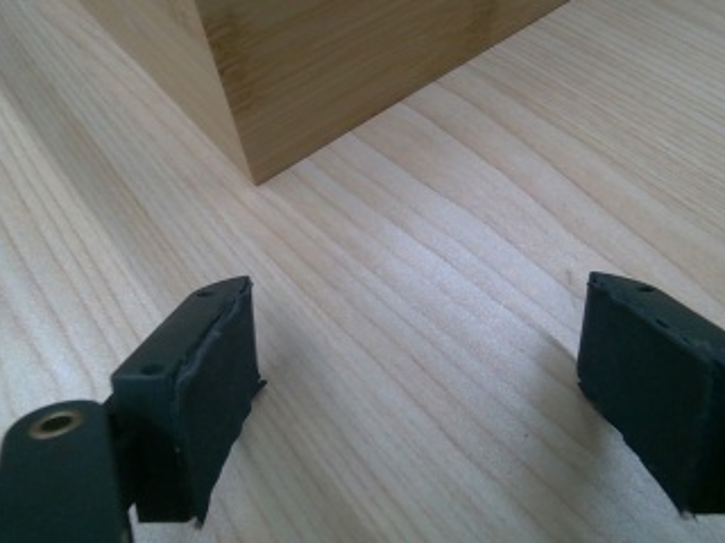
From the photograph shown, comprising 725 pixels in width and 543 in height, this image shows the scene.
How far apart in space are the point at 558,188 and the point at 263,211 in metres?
0.077

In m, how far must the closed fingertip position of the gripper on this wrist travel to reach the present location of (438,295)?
0.005

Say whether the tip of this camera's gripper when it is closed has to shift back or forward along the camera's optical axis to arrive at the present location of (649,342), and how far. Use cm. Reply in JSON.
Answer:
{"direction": "back", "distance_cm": 4.3}

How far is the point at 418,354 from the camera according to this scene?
4.17 inches

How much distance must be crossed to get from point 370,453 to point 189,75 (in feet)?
0.311

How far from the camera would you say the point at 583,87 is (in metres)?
0.147

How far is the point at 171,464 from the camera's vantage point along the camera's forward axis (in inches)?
2.42

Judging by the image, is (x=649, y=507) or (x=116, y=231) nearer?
(x=649, y=507)

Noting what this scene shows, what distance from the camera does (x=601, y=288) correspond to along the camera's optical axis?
82mm

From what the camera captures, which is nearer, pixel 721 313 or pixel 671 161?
pixel 721 313

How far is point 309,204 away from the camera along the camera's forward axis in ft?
0.416

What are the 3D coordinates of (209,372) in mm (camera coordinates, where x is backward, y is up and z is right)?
(-69, -14, -21)

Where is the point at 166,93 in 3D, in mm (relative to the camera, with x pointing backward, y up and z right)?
(-149, 53, -59)

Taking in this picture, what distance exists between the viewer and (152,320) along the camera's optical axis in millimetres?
112

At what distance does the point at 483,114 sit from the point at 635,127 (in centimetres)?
4.3

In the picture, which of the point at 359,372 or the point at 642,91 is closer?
the point at 359,372

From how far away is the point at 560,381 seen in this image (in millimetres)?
102

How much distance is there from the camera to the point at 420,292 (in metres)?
0.113

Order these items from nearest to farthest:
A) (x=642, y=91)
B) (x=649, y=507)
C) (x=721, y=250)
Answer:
(x=649, y=507)
(x=721, y=250)
(x=642, y=91)

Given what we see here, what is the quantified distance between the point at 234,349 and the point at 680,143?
5.18 inches

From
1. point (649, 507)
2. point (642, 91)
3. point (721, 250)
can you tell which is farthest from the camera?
point (642, 91)

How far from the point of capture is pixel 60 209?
0.129m

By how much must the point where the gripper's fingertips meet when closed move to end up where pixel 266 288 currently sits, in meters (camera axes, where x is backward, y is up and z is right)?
(-0.003, 0.003, -0.035)

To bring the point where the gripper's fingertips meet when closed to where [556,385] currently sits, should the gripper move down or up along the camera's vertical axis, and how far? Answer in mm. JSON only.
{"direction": "down", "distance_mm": 17}

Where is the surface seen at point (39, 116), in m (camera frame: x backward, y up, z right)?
(-0.146, 0.045, -0.094)

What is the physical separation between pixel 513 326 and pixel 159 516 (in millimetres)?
77

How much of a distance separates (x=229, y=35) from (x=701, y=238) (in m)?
0.118
